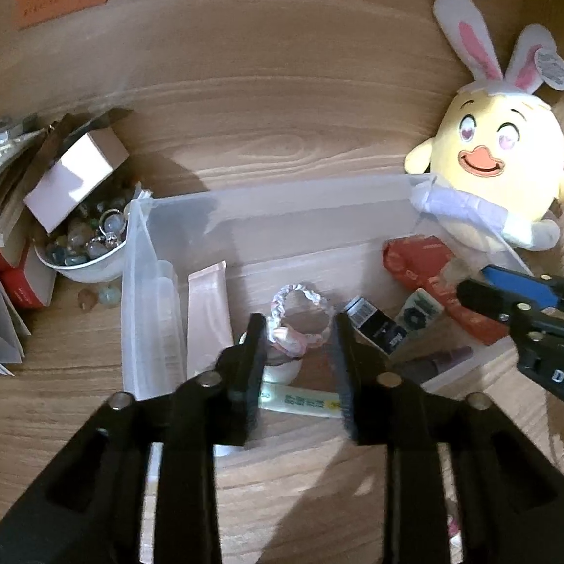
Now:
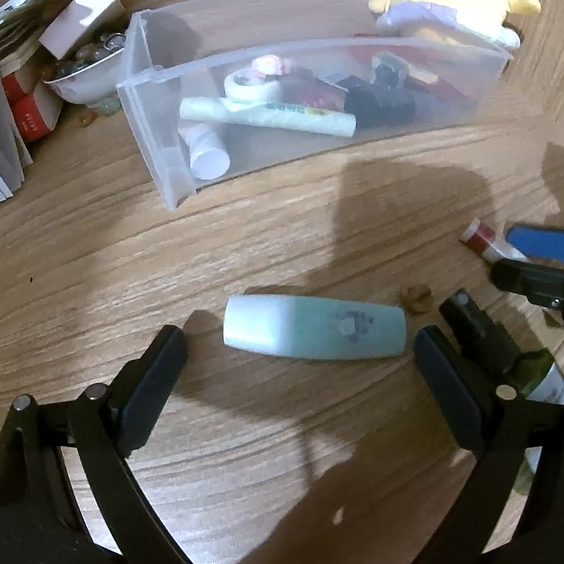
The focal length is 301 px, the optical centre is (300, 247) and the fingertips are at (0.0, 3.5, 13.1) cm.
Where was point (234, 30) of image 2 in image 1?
[255, 231]
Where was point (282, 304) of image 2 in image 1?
out of view
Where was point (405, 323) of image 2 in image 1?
out of view
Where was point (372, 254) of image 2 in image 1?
[365, 535]
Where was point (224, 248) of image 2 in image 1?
[239, 526]
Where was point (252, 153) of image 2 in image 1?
[269, 439]
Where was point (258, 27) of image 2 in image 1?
[284, 228]
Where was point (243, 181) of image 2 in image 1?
[257, 465]
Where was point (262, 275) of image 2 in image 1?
[273, 550]
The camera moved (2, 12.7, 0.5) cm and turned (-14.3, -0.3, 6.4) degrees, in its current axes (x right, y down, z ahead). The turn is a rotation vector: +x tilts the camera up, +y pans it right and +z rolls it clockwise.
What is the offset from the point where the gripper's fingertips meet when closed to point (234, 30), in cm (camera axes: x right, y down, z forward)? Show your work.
In image 1: (255, 231)
Lens distortion: too large to triangulate
Depth by eye: about 21.1 cm
Right of the camera: about -5.9 cm
Down from the camera: about -19.2 cm
Offset = (right, down, depth) - fingertips = (-5.9, -19.2, 21.1) - (0.0, 3.5, 13.1) = (-5.9, -22.7, 8.0) cm
Is that point where the fingertips would close? no
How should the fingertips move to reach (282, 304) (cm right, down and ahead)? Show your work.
In image 1: out of view, so can't triangulate
Depth by eye: about 11.4 cm
Right of the camera = (x - centre x) * depth / focal length = (282 - 300) * 11.4 / 301 = -0.7 cm
Down from the camera = (y - centre y) * depth / focal length = (304 - 247) * 11.4 / 301 = 2.2 cm
Offset = (right, down, depth) - fingertips = (-0.7, 2.2, 11.4) - (0.0, 3.5, 13.1) = (-0.7, -1.3, -1.7) cm
Is that point where the fingertips would close? maybe
